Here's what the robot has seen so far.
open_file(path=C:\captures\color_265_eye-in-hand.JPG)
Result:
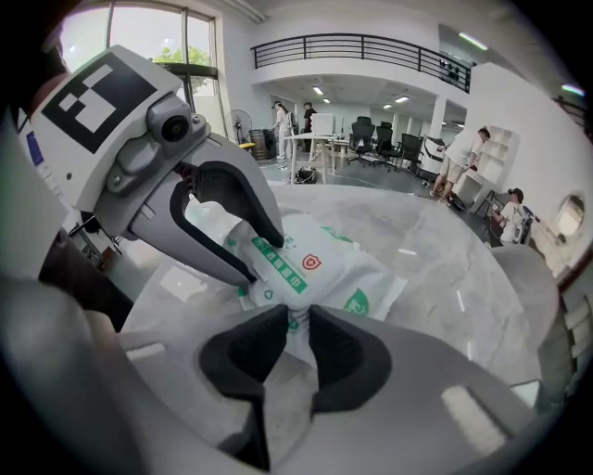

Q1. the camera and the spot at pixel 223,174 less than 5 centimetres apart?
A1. Nope

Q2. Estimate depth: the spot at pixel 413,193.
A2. Roughly 210.3 centimetres

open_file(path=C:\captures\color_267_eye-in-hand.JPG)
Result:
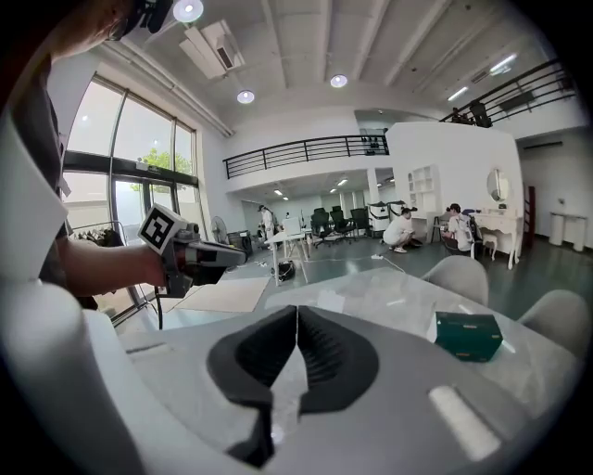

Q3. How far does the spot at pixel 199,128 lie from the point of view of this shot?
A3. Roughly 329.3 centimetres

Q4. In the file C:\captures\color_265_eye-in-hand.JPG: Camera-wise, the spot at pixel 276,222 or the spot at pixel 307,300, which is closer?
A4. The spot at pixel 307,300

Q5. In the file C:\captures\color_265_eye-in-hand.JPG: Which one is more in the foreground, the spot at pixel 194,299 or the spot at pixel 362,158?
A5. The spot at pixel 194,299

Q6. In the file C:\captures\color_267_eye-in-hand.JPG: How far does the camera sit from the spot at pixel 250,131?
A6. Roughly 448.9 centimetres

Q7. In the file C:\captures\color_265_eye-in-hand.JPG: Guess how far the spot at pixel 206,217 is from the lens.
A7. Roughly 26.4 centimetres

